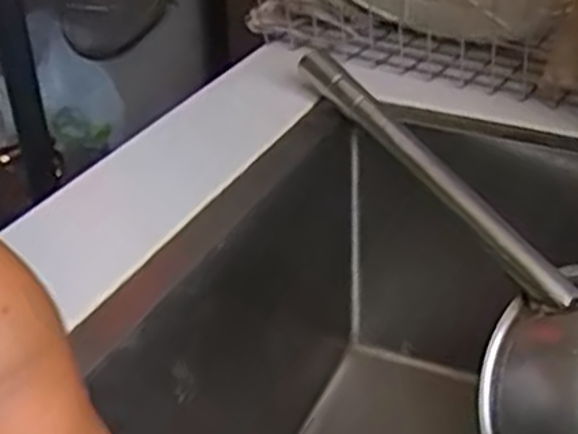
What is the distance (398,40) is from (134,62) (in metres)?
0.54

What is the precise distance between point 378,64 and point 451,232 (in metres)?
0.14

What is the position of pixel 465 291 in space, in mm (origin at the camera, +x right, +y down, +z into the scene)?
(140, 59, 685)

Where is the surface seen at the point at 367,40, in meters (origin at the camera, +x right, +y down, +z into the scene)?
(0.064, -0.143, 0.714)

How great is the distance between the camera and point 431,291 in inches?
27.87

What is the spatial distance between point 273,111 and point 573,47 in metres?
0.25

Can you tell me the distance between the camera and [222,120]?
0.77 m

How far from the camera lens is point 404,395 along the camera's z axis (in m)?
0.69

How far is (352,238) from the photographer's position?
2.220ft

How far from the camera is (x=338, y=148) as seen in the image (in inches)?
25.19

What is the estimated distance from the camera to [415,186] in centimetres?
67.4

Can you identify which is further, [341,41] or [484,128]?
[341,41]

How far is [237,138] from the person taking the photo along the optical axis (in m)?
0.77

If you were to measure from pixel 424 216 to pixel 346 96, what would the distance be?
0.415 ft

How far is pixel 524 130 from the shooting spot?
60.0 cm

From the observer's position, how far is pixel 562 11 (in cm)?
60.1

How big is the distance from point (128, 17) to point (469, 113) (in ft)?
1.22

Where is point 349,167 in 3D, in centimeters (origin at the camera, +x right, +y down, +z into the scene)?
(4.5, -3.6, 64.3)

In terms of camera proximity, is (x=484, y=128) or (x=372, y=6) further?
(x=372, y=6)
